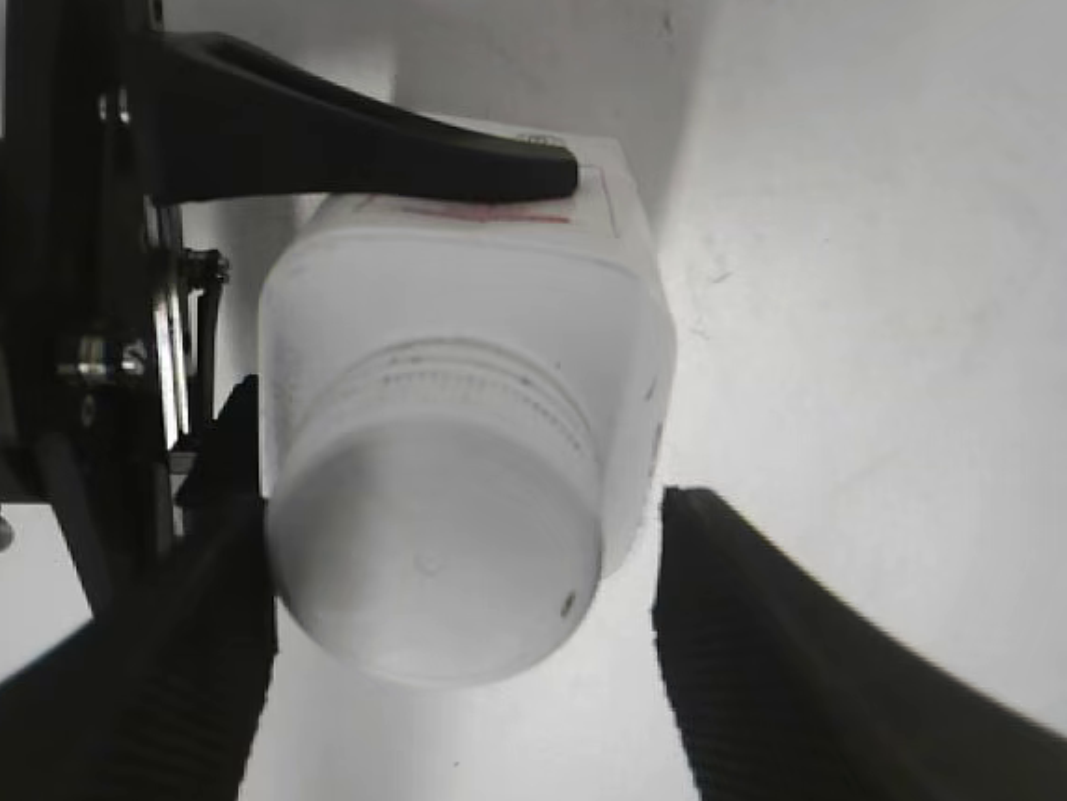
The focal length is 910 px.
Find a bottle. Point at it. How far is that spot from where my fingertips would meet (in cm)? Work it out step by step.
Where the fingertips would meet: at (466, 560), depth ≈ 12.1 cm
Bottle: at (468, 356), depth ≈ 11.0 cm
Forward = object depth − fingertip depth = 11.0 − 12.1 = -1.1 cm
Right of the fingertips ≈ 0.0 cm
Down from the fingertips ≈ -2.7 cm
Distance = √(forward² + right² + down²) = √((-1.1)² + 0.0² + (-2.7)²) = 2.9 cm
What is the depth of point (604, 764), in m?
0.281
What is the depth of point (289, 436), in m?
0.130
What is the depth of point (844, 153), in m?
0.194
